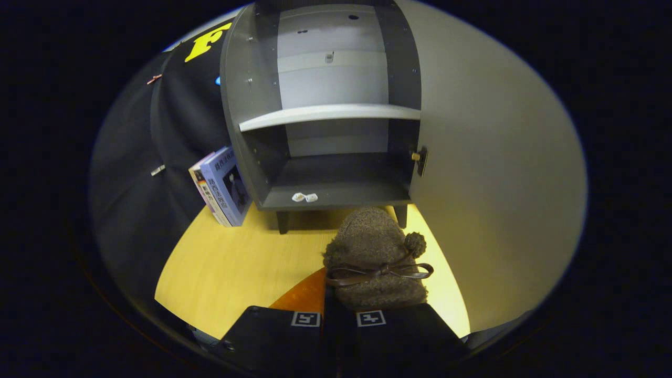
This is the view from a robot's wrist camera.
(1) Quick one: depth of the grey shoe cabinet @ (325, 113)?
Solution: 0.253 m
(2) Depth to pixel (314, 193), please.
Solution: 0.371 m
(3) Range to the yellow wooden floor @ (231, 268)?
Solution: 0.328 m
